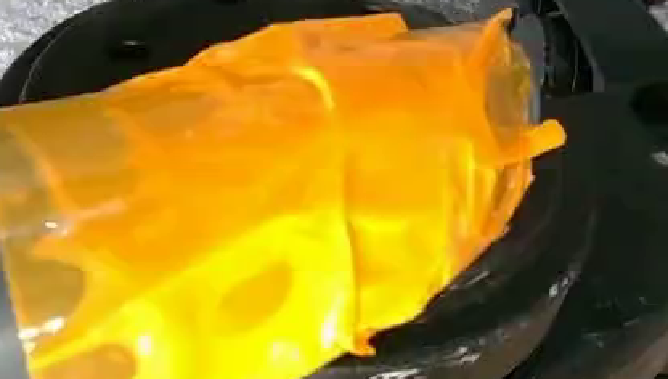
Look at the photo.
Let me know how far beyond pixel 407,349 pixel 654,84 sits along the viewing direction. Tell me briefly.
16.5 cm behind.
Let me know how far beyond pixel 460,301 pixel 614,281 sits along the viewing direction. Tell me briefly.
6.7 cm behind.
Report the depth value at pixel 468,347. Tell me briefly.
I'd say 10.6 cm.
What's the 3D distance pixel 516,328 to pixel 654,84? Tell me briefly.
Roughly 19.0 cm.
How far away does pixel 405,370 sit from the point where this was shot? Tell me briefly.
About 10.2 cm.
